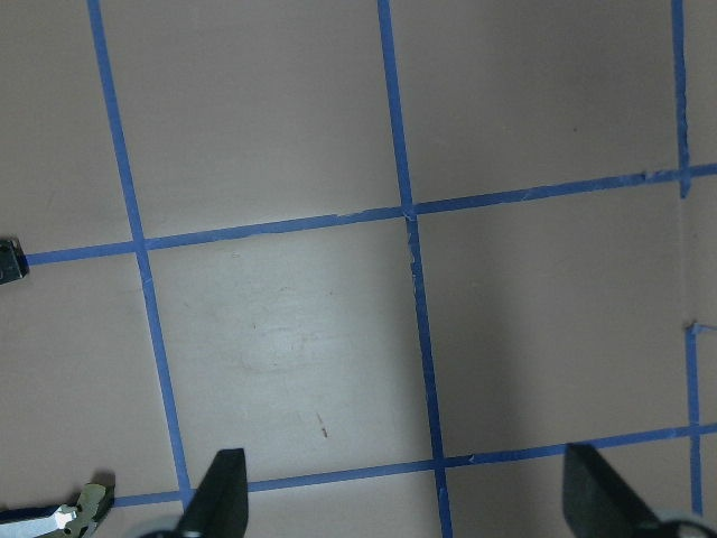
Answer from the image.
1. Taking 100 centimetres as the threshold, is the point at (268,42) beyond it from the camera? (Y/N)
N
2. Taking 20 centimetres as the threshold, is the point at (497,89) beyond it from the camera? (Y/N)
Y
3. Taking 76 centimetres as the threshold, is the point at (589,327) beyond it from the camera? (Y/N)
N
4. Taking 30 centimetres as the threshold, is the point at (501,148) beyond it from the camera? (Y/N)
Y
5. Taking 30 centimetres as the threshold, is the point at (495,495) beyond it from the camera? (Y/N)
Y
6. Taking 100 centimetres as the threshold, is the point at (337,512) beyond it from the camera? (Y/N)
N
